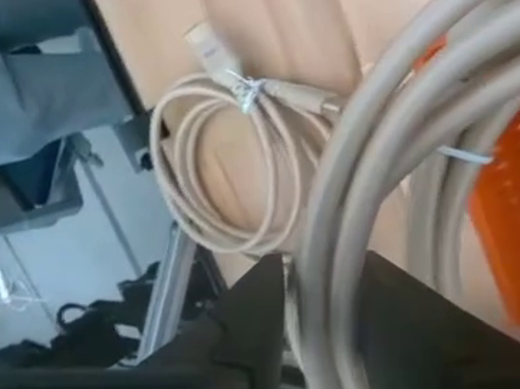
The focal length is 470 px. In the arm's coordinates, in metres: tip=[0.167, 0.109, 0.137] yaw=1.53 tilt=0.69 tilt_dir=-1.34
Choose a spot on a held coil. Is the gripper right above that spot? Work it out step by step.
Held coil: pixel (512, 89)
Spot straight below the gripper: (501, 110)
Error right in the image ≈ 0.024 m
Error up in the image ≈ 0.042 m
Image right, in the arm's axes = (cos(yaw), sin(yaw)) = (cos(1.53), sin(1.53)) = (0.041, 0.999)
Image up, in the arm's axes = (-sin(yaw), cos(yaw)) = (-0.999, 0.041)
Move = error right * image right + error up * image up = 0.024 * (0.041, 0.999) + 0.042 * (-0.999, 0.041) = (-0.041, 0.026) m
New position = tip + move = (0.167, 0.109) + (-0.041, 0.026) = (0.126, 0.135) m
Length of the move = sqrt((-0.041)^2 + 0.026^2) = 0.049 m
Lined up (within 0.02 m)? 0.049 >= 0.02, so no
